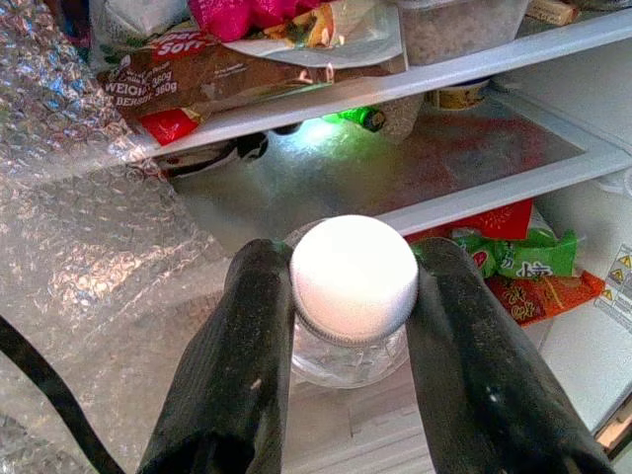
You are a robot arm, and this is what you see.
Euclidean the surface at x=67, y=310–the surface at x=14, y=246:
44mm
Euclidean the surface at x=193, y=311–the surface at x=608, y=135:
477mm
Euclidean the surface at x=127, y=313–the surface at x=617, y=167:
492mm
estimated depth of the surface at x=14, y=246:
212mm
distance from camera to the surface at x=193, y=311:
291mm
